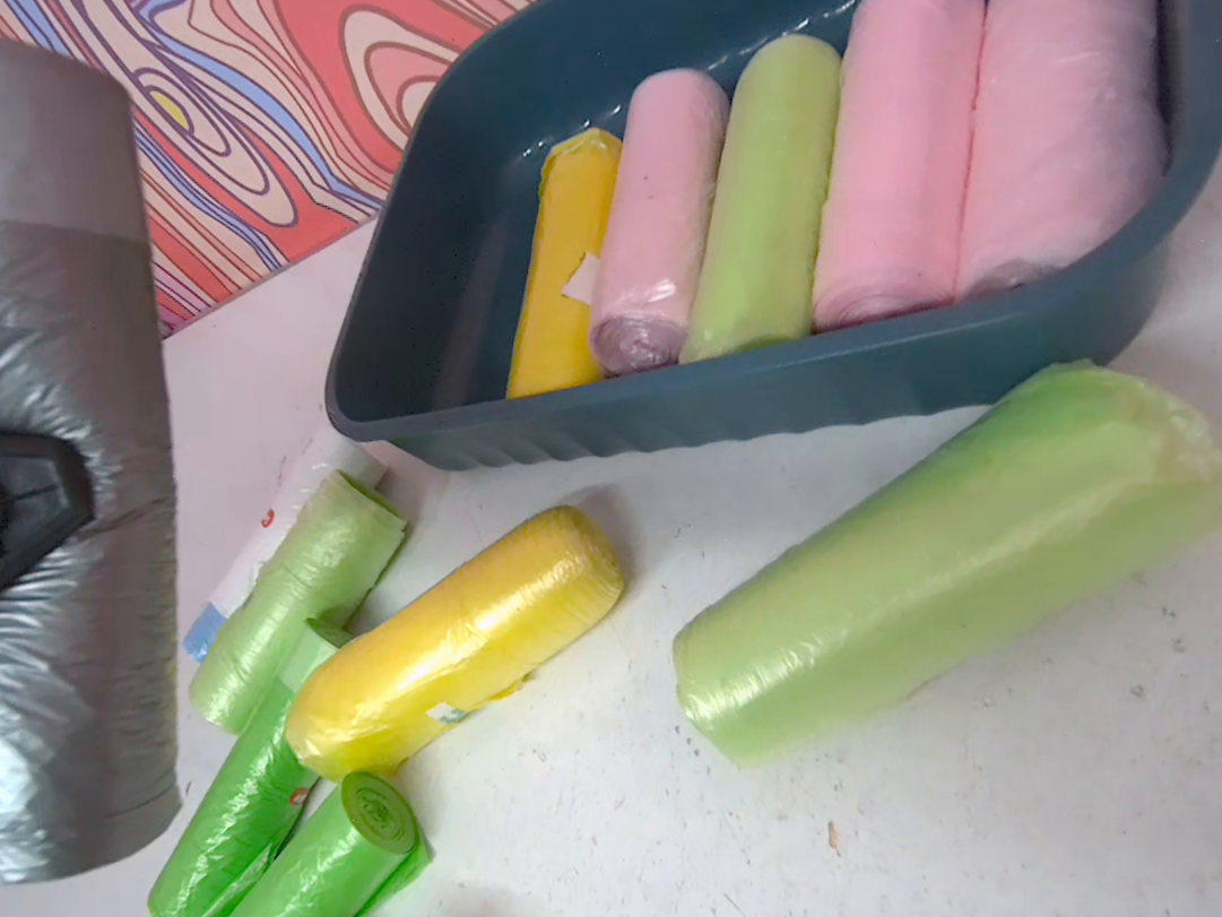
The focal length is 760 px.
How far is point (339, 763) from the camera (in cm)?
33.4
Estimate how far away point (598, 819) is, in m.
0.290
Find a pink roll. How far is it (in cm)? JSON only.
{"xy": [1069, 124], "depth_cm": 23.4}
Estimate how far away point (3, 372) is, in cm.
14.6
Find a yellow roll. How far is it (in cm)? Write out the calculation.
Position in the image: (534, 590)
Edges: (298, 757), (609, 544)
Apparent span = √((609 − 298)² + (757 − 544)²) = 377 px
Actual span ≈ 16.2 cm
Depth = focal length × actual span / apparent span = 760 × 16.2 / 377 = 32.7 cm
